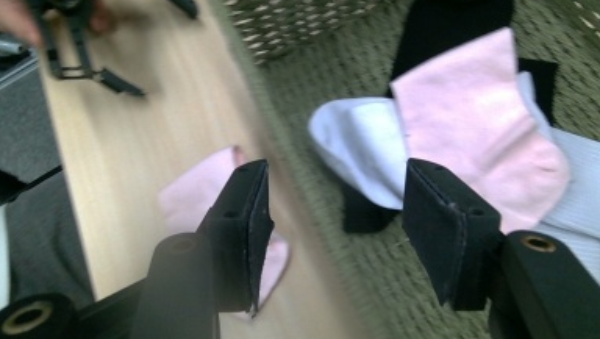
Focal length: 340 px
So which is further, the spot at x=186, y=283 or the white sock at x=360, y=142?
white sock at x=360, y=142
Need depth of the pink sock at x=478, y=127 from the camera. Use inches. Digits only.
9
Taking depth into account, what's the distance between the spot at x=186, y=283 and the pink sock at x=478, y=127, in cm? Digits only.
22
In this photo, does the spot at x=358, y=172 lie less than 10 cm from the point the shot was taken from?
nope
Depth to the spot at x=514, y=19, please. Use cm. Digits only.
27
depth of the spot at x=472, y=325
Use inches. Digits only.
9
